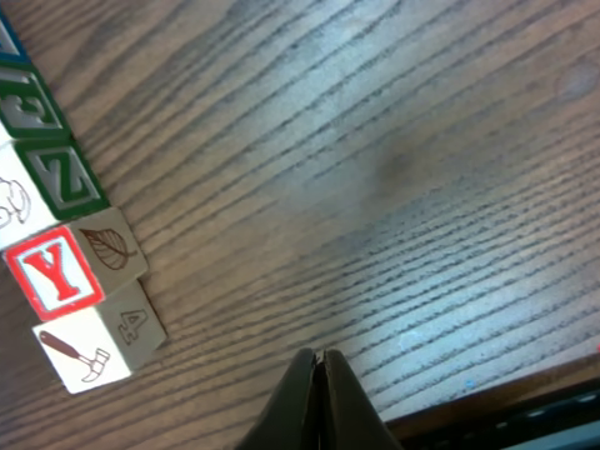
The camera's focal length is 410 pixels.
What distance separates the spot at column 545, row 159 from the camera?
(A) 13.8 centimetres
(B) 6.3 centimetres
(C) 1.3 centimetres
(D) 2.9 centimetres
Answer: (A)
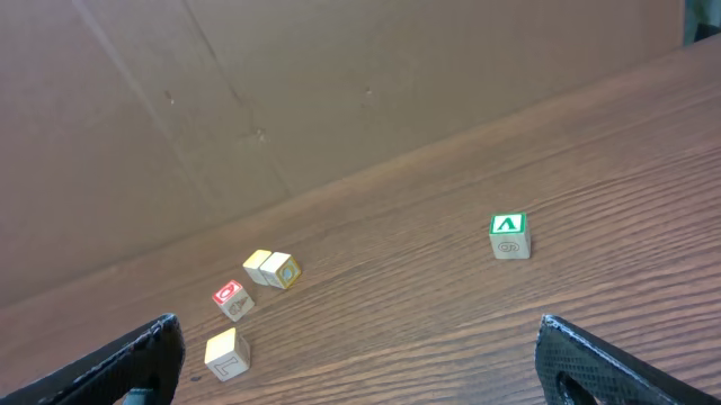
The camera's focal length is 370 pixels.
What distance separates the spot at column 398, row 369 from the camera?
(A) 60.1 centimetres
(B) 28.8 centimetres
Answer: (B)
